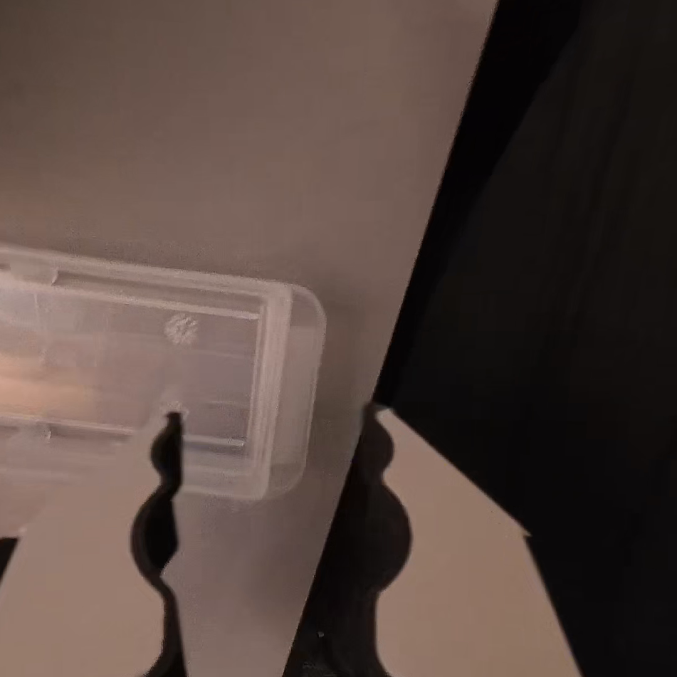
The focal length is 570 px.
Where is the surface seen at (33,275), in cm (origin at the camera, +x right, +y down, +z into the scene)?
(-9.3, -1.8, 17.3)

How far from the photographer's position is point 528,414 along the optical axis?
20.7cm

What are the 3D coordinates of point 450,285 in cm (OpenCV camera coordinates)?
(3.5, -1.4, 20.4)

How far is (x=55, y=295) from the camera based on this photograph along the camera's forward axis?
17.4cm

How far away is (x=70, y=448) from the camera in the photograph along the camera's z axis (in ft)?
0.571

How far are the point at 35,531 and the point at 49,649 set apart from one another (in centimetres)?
2.6

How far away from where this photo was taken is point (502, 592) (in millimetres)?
79

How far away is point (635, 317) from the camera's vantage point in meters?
0.212

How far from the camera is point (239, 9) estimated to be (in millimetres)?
186

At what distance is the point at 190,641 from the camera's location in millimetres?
181

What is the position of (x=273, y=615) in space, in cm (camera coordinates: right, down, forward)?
(-2.3, 9.9, 18.7)

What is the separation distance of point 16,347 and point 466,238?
5.80 inches

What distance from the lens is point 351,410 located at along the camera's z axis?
193 millimetres

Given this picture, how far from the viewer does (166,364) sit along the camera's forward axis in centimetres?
18.1
